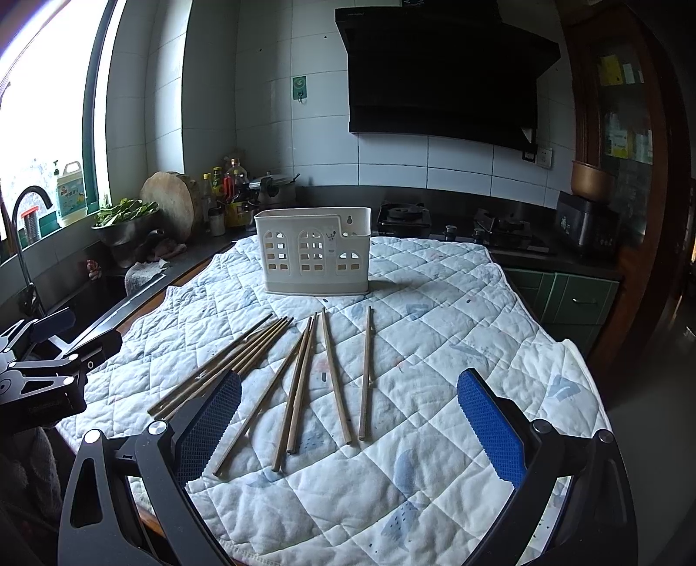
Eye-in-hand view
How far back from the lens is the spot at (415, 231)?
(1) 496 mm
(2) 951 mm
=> 2
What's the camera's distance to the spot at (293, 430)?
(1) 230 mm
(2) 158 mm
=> 1
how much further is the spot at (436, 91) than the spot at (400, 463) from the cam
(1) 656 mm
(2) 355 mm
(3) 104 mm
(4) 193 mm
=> 1
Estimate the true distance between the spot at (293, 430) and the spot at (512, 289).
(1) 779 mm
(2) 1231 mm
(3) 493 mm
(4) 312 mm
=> 3
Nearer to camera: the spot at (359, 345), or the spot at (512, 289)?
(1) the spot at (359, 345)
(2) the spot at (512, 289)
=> 1
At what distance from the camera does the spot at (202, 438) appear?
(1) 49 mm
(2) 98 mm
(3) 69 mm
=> 3
